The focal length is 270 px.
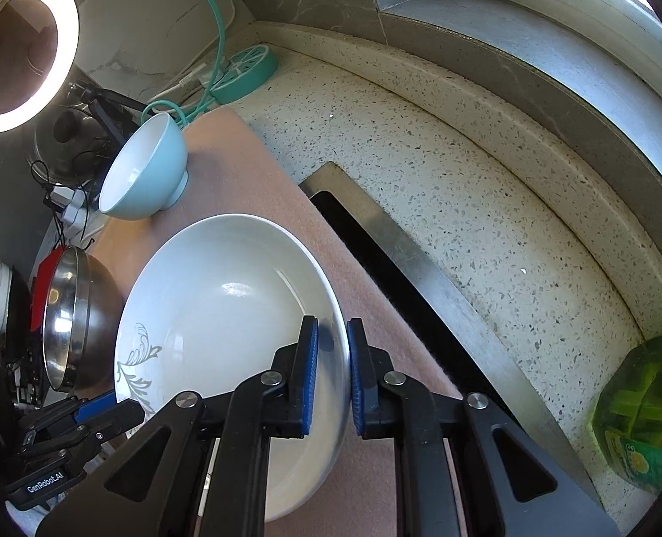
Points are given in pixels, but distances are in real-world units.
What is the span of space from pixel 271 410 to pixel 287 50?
1.497 feet

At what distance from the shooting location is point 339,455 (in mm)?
118

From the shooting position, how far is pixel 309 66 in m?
0.283

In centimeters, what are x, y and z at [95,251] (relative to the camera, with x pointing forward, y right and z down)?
(27.5, -32.8, -1.9)

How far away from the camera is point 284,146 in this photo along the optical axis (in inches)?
9.62

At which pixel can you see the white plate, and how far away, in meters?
(220, 313), 0.157 meters

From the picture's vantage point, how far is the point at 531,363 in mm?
126

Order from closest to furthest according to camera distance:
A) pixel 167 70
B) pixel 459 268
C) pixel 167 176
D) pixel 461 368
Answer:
pixel 461 368 → pixel 459 268 → pixel 167 176 → pixel 167 70

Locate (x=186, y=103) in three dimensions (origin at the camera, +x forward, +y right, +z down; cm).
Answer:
(38.0, -26.4, -29.6)

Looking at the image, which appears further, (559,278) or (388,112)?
(388,112)

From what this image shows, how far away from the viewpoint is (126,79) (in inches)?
11.43

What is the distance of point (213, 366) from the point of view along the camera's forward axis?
5.94 inches

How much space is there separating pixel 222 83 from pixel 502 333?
0.422 meters

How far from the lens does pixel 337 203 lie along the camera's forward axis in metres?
0.202

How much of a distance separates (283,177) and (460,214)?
0.415 feet

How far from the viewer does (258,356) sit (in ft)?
0.463

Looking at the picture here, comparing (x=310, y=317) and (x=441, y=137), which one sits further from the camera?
(x=441, y=137)

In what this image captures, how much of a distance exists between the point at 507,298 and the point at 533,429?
88 mm
